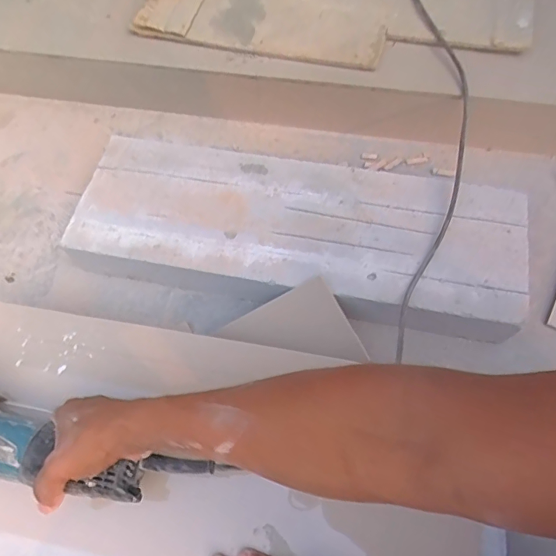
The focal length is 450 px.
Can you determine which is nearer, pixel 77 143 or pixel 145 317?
pixel 145 317

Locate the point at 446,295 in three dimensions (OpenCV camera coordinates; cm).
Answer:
(20.6, 2.2, 55.1)

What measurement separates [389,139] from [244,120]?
24.7cm

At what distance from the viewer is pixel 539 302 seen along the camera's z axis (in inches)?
24.48

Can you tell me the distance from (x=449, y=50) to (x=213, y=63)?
0.36 metres

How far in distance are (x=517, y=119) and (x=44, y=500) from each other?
0.74 m

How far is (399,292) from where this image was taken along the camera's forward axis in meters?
0.55

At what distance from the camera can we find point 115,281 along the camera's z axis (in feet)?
2.12

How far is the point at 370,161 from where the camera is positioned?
0.71m

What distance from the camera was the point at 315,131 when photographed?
75.3 cm

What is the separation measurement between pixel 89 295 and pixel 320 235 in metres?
0.34

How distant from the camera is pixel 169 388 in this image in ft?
1.68

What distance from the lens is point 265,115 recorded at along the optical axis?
29.66 inches

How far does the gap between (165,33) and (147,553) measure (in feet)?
2.31

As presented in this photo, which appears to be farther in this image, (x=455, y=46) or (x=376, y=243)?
(x=455, y=46)

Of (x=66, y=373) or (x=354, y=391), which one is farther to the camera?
(x=66, y=373)

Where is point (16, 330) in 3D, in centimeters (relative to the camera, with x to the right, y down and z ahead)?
(-31.5, 6.3, 54.2)

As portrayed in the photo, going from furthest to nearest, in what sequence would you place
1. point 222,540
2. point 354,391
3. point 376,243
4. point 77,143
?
point 77,143
point 376,243
point 222,540
point 354,391

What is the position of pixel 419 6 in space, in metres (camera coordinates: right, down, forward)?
(0.221, -0.423, 0.701)

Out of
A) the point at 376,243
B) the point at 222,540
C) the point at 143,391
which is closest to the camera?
the point at 222,540

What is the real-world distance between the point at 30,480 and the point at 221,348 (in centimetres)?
21.9

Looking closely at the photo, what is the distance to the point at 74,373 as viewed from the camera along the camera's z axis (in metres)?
0.52

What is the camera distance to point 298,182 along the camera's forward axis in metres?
0.63
